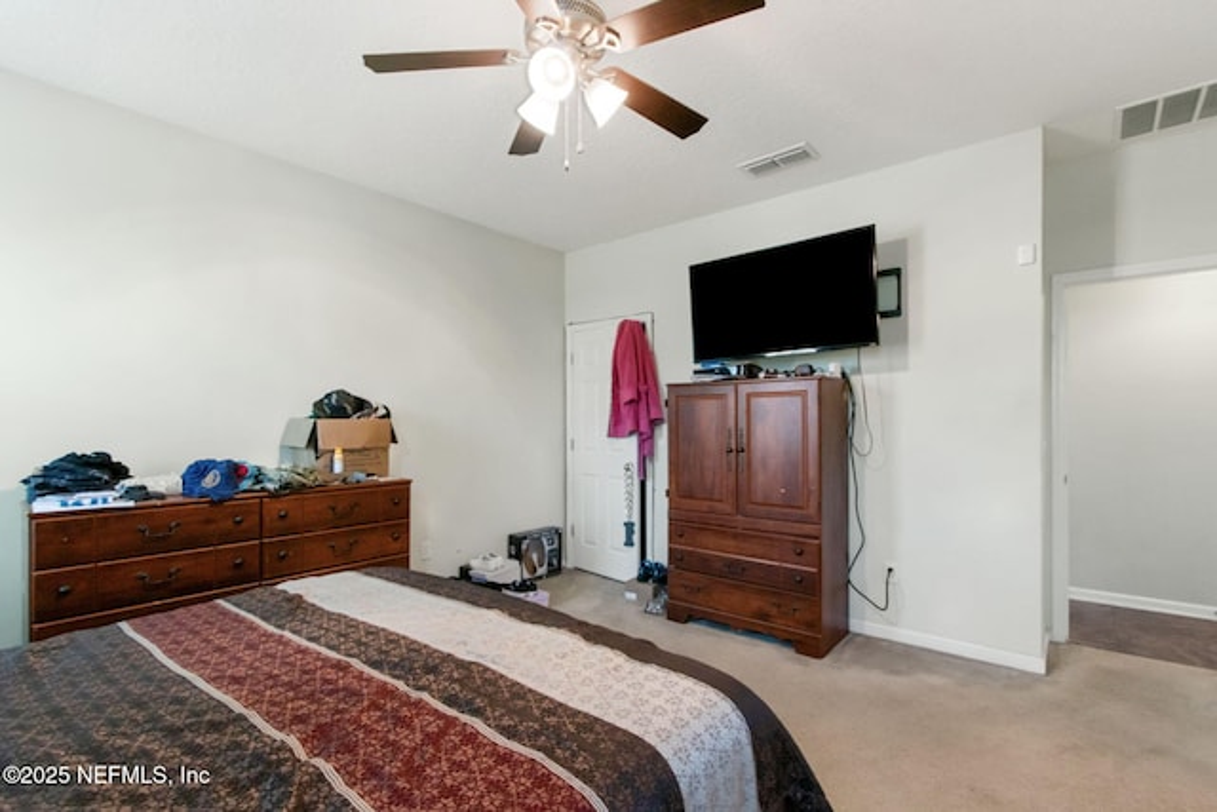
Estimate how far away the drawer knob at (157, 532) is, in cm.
231.8
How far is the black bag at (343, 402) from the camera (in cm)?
318.6
